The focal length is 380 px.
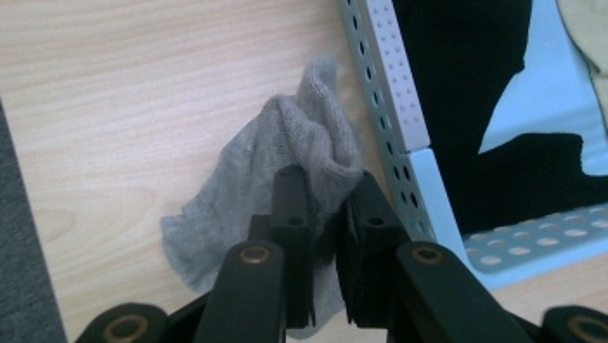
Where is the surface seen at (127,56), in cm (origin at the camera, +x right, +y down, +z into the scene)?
(-10.6, -6.9, 21.9)

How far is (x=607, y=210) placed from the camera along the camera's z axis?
0.20 m

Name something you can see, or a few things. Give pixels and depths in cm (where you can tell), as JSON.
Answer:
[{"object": "basket", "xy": [388, 94], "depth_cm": 16.1}, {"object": "grey sock", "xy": [281, 148]}]

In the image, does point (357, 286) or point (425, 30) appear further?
point (425, 30)

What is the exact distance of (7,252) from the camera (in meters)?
0.79

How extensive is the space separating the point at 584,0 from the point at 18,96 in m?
0.36

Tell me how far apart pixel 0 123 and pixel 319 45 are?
86.9 cm

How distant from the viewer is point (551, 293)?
26.0 cm

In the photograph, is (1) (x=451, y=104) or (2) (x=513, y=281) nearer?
(2) (x=513, y=281)

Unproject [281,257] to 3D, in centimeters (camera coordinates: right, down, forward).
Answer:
(-0.4, 1.6, 7.0)

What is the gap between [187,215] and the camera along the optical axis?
0.21m

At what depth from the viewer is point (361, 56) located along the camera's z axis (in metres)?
0.22

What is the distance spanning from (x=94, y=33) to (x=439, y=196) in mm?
211

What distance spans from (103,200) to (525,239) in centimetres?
23.1

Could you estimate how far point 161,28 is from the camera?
0.730 ft

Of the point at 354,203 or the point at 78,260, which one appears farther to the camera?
the point at 78,260

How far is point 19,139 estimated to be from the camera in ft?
0.69

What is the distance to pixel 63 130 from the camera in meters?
0.21
